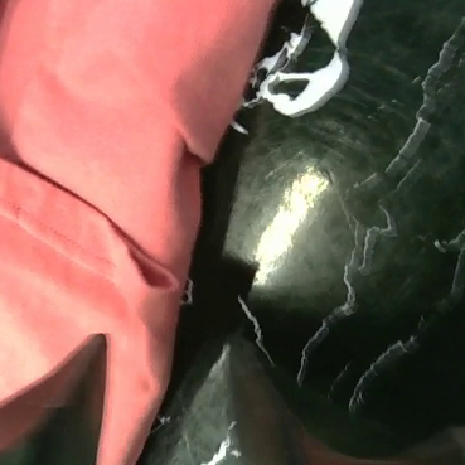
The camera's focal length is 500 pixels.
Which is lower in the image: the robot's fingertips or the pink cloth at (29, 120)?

the robot's fingertips

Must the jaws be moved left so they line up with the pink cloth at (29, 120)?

yes

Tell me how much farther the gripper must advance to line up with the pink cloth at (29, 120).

approximately 0.069 m

